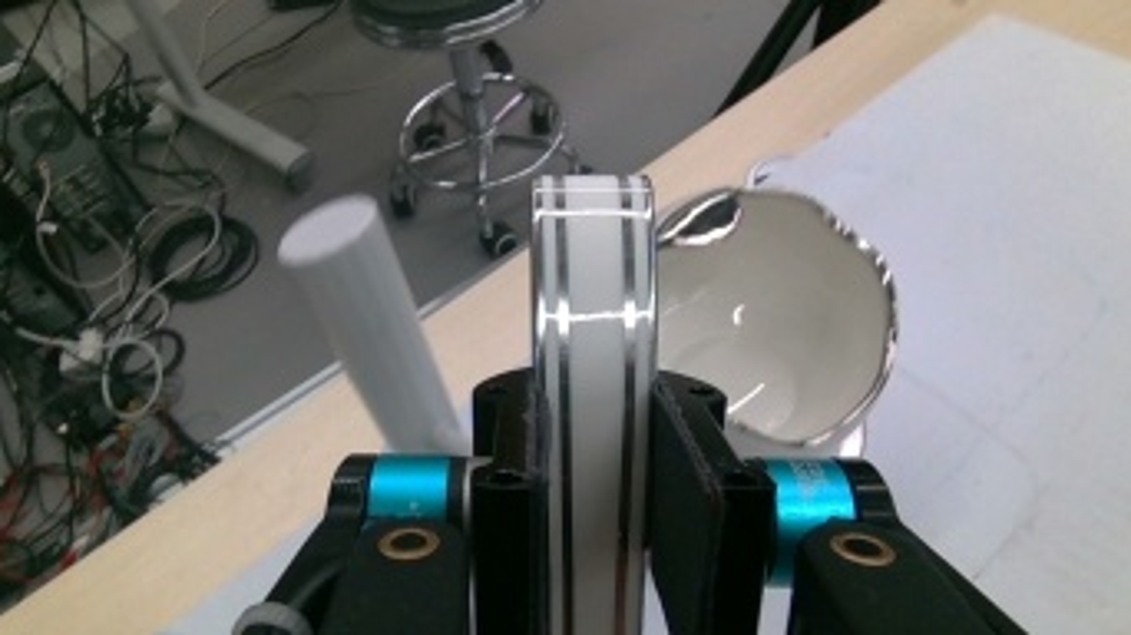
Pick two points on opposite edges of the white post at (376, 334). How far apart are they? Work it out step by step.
Real size ≈ 1.8 cm
Opposite edges: (336, 351), (419, 318)
Size in pixels = √((419 − 336)² + (351 − 318)²) = 89 px
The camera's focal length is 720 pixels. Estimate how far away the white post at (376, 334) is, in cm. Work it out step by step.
Distance = focal length × real size / size in pixels = 720 × 1.8 / 89 = 14.6 cm
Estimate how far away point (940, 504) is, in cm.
35.2
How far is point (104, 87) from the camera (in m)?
1.821
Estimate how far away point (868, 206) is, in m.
0.459
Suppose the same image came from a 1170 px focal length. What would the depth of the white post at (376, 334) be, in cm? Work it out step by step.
Distance = focal length × real size / size in pixels = 1170 × 1.8 / 89 = 23.7 cm
